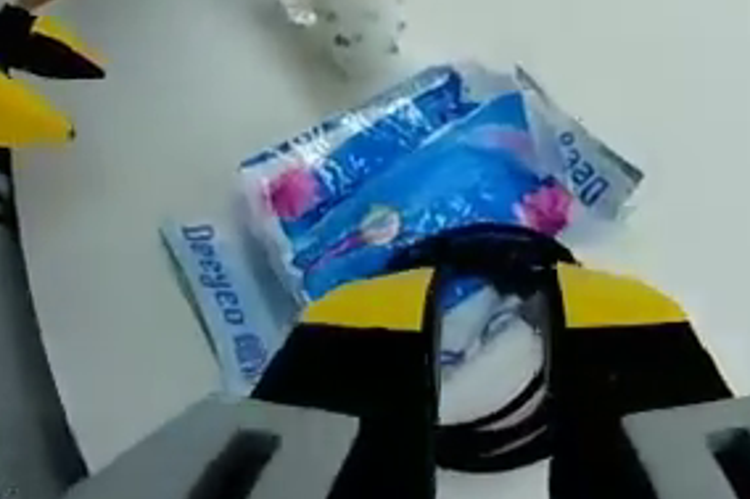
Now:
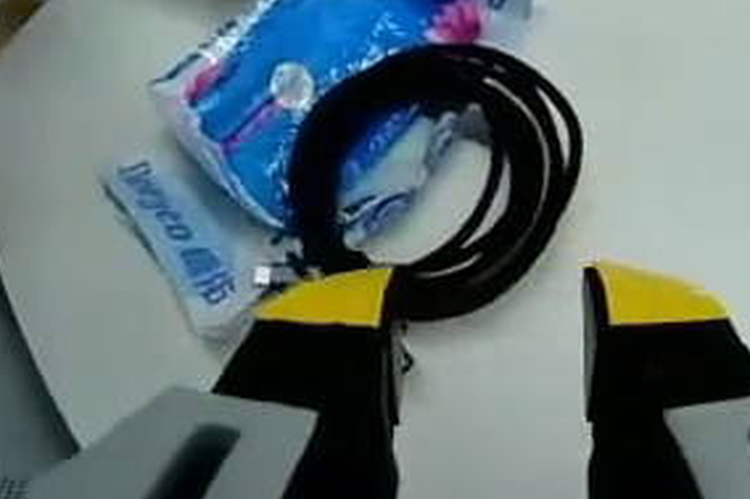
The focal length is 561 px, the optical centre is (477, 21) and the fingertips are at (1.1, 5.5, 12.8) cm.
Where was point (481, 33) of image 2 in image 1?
[565, 227]
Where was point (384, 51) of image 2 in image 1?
[474, 215]
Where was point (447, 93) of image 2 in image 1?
[518, 278]
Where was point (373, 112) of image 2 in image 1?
[449, 275]
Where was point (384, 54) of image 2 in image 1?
[473, 218]
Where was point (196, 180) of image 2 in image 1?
[261, 272]
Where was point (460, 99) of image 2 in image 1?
[529, 285]
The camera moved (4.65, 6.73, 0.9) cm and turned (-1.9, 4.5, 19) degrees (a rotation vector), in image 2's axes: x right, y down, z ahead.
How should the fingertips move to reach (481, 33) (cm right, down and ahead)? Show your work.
In image 1: (565, 227)
Lens distortion: too large to triangulate
Depth by eye: about 24.6 cm
Right of the camera = (x - centre x) * depth / focal length = (481 - 477) * 24.6 / 561 = 0.2 cm
Down from the camera = (y - centre y) * depth / focal length = (33 - 21) * 24.6 / 561 = 0.5 cm
From the fingertips = (right, down, depth) - fingertips = (0.2, 0.5, 24.6) - (1.1, 5.5, 12.8) = (-0.9, -5.0, 11.8) cm
Is that point where the fingertips would close? no
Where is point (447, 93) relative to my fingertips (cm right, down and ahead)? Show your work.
In image 1: (518, 278)
Lens distortion: too large to triangulate
Depth by eye: about 22.3 cm
Right of the camera = (x - centre x) * depth / focal length = (447 - 477) * 22.3 / 561 = -1.2 cm
Down from the camera = (y - centre y) * depth / focal length = (93 - 21) * 22.3 / 561 = 2.9 cm
From the fingertips = (right, down, depth) - fingertips = (-1.2, 2.9, 22.3) - (1.1, 5.5, 12.8) = (-2.3, -2.6, 9.5) cm
Is that point where the fingertips would close? no
